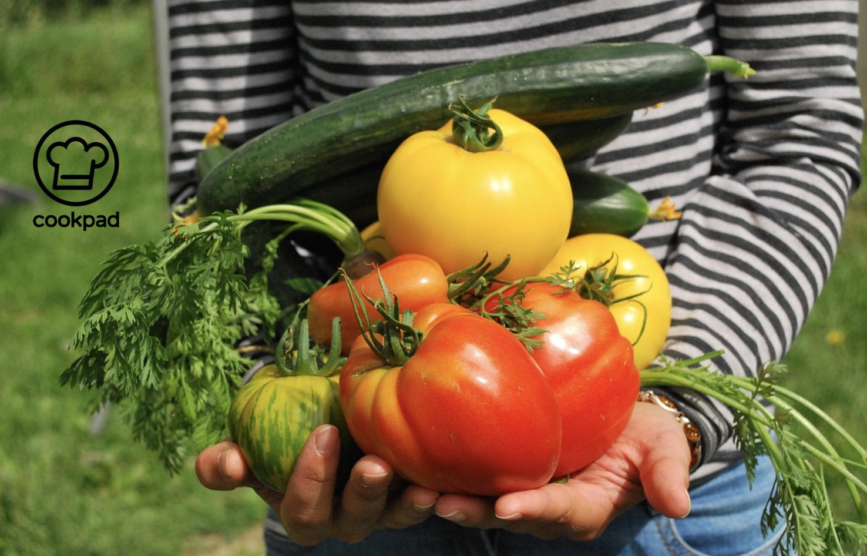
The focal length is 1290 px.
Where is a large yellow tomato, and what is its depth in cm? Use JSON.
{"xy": [478, 200], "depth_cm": 57.4}
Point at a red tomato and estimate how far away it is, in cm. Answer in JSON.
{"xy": [456, 408], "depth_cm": 52.3}
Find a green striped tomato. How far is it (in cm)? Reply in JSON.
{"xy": [282, 420], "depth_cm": 56.0}
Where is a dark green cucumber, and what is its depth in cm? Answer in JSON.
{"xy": [430, 101], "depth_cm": 62.3}
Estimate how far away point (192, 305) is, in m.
0.605
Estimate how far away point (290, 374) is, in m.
0.580
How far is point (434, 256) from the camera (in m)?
0.588
